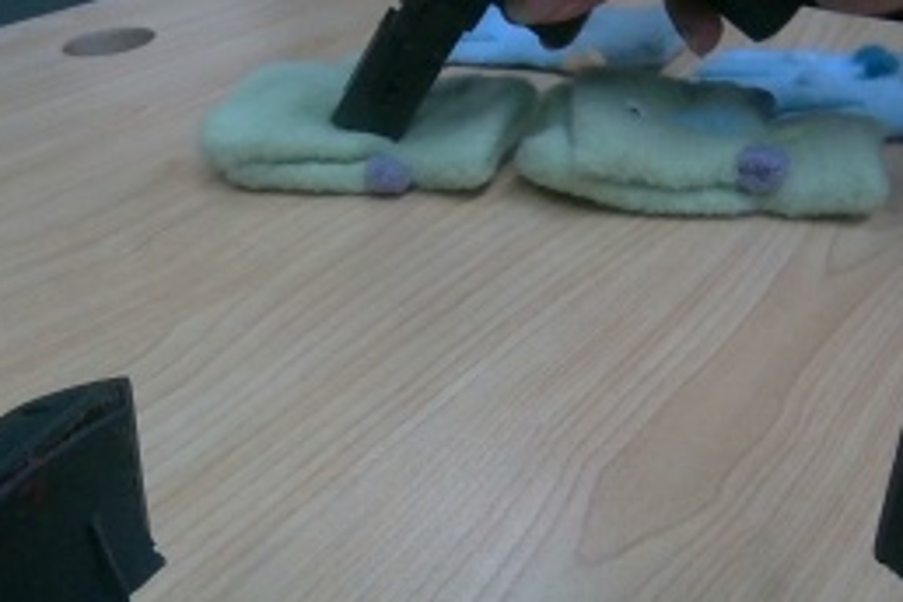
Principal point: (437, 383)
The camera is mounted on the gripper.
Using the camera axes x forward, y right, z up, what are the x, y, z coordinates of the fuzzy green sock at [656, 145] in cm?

(23.7, 6.9, 7.5)

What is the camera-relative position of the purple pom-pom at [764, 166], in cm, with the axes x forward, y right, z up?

(23.2, 10.0, 6.7)

